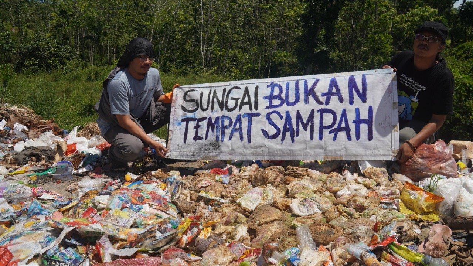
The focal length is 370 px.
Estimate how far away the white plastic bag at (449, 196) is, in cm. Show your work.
Edges: (454, 178), (440, 215)
Real size ≈ 36.6 cm
Apparent size = √((454 − 440)² + (215 − 178)²) = 40 px
Distance from the camera = focal length × real size ÷ apparent size = 370 × 36.6 ÷ 40 = 338.6 cm
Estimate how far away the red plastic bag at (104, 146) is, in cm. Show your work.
Edges: (95, 147), (111, 144)
Real size ≈ 23.9 cm
Apparent size = √((111 − 95)² + (147 − 144)²) = 16 px
Distance from the camera = focal length × real size ÷ apparent size = 370 × 23.9 ÷ 16 = 552.7 cm
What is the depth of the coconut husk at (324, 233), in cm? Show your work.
Edges: (310, 233), (343, 233)
Real size ≈ 25.9 cm
Apparent size = 343 − 310 = 33 px
Distance from the camera = focal length × real size ÷ apparent size = 370 × 25.9 ÷ 33 = 290.4 cm
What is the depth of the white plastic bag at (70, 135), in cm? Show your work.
Edges: (77, 126), (64, 140)
Real size ≈ 32.2 cm
Apparent size = √((77 − 64)² + (140 − 126)²) = 19 px
Distance from the camera = focal length × real size ÷ apparent size = 370 × 32.2 ÷ 19 = 627.1 cm
